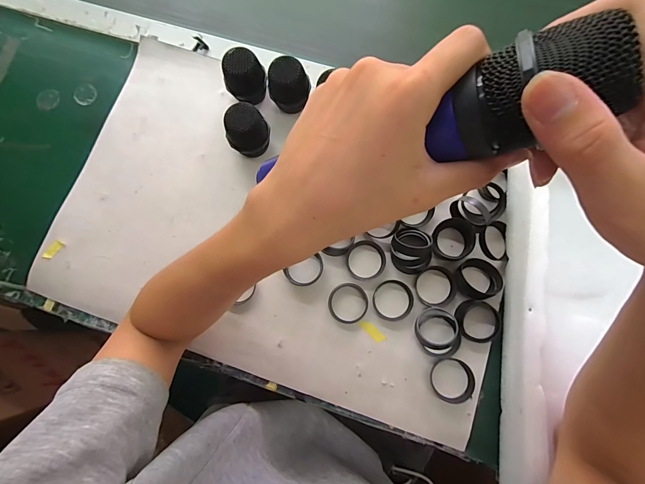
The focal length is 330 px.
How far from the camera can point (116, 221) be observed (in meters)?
0.391

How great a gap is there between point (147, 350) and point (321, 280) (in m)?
0.180

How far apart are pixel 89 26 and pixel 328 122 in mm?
480

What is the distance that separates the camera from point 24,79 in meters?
0.428

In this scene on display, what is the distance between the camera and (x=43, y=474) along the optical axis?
7.68 inches

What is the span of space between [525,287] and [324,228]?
25.1cm

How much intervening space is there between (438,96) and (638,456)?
288mm

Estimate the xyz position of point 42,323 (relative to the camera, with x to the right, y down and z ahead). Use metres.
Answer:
(-0.754, 0.219, 0.882)

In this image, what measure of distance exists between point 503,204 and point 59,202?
1.693ft

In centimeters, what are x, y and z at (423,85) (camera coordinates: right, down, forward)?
(4.3, -6.6, 13.7)

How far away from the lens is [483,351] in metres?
0.349

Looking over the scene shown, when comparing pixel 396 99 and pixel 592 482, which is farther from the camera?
pixel 592 482

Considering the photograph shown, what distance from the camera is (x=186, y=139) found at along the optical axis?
0.405 m

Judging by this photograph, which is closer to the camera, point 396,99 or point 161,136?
point 396,99

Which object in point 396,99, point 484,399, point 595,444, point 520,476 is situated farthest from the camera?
point 484,399

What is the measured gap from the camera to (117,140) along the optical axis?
16.05 inches

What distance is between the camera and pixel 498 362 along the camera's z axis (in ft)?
1.139

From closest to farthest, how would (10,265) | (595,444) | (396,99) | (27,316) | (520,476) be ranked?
(396,99) → (595,444) → (520,476) → (10,265) → (27,316)

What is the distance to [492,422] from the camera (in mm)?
343

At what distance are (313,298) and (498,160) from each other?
0.249 meters

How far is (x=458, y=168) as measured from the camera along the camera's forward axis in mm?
165

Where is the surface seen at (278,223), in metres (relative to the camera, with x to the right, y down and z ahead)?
(-0.022, -0.009, 0.167)

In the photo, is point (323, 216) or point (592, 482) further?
point (592, 482)
